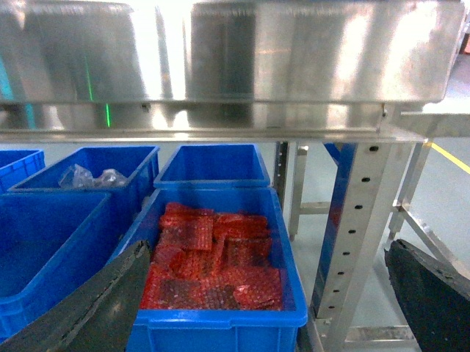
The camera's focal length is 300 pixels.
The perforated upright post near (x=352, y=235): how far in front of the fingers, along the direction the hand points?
29.4 cm
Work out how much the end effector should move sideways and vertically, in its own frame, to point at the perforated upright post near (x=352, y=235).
right: 16.9 cm; down: 24.5 cm
